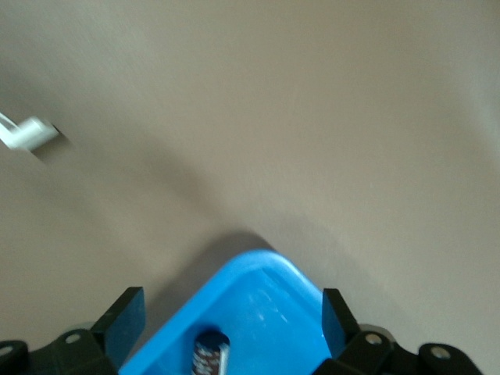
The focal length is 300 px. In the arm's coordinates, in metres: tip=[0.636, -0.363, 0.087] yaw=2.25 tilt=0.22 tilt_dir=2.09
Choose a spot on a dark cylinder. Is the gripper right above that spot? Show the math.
Dark cylinder: pixel (209, 353)
Spot straight below the gripper: (216, 252)
Error right in the image ≈ -0.011 m
Error up in the image ≈ -0.066 m
Image right, in the arm's axes = (cos(yaw), sin(yaw)) = (cos(2.25), sin(2.25)) = (-0.628, 0.778)
Image up, in the arm's axes = (-sin(yaw), cos(yaw)) = (-0.778, -0.628)
Move = error right × image right + error up × image up = -0.011 × (-0.628, 0.778) + (-0.066) × (-0.778, -0.628) = (0.058, 0.033) m
New position = tip + move = (0.636, -0.363) + (0.058, 0.033) = (0.694, -0.330) m
Distance to move = √(0.058² + 0.033²) = 0.067 m
Lined up (within 0.02 m)? 0.067 ≥ 0.02, so no
